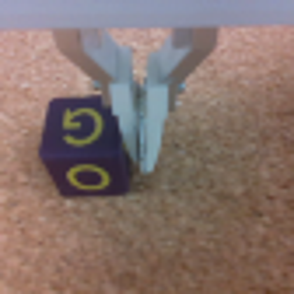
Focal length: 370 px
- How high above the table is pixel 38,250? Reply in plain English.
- It's 0 in up.
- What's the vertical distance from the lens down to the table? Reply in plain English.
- The camera is at 7 in.
